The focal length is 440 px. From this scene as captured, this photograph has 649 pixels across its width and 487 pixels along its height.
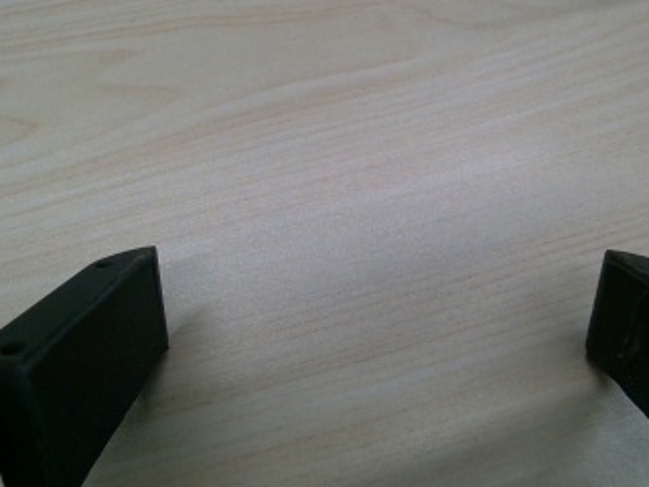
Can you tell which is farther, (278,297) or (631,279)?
(278,297)

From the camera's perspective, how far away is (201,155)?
0.123 meters

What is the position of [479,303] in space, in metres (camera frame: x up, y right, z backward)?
(-0.014, 0.037, -0.103)

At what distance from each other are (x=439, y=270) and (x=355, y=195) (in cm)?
2.9

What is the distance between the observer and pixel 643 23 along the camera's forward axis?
0.464 feet

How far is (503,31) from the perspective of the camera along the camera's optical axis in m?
0.141

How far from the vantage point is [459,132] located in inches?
4.87

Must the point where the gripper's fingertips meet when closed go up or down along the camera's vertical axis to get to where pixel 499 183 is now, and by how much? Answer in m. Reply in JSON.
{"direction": "up", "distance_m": 0.024}

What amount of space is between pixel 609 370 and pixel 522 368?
0.056ft

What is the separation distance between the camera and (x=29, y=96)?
13.5 cm

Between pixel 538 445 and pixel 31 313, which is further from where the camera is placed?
pixel 538 445

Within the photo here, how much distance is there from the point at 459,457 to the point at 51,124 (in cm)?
13.9

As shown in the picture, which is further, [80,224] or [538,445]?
[80,224]

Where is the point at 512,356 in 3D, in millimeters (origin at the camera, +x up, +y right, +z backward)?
(-25, 42, -97)

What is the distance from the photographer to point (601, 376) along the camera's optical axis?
0.312 feet

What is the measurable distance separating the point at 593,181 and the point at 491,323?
0.051 meters

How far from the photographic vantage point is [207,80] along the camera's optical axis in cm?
13.5

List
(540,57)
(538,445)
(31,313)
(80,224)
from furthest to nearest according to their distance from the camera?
(540,57)
(80,224)
(538,445)
(31,313)

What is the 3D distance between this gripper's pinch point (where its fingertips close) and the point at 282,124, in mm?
50

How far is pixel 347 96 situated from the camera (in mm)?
131

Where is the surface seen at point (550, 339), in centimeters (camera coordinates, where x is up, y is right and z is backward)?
(-2.2, 5.2, -9.9)

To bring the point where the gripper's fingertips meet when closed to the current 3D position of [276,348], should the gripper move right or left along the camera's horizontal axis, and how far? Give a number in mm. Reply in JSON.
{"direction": "left", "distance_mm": 24}

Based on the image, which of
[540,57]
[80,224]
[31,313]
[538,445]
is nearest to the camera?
[31,313]

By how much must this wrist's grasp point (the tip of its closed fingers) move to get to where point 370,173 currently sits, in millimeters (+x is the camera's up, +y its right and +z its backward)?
(26, 0, -5)

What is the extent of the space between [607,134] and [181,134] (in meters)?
0.121

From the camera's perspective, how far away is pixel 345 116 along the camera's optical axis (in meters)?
0.127
